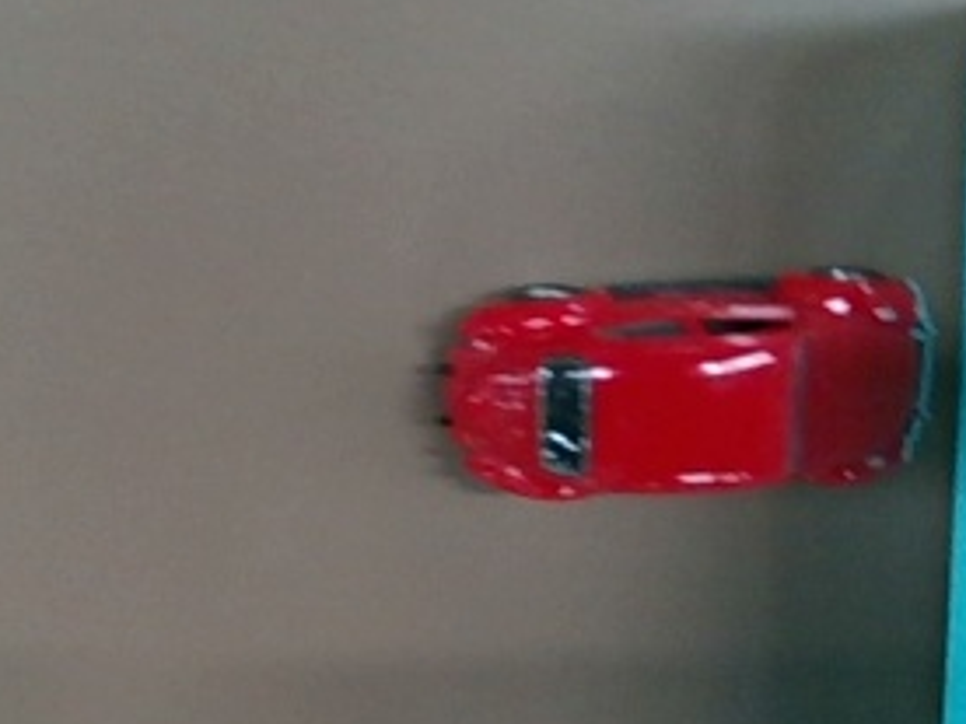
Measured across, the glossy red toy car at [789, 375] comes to 1.8 inches.
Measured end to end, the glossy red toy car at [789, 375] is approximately 4.3 inches.
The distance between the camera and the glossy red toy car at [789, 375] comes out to 11.3 inches.
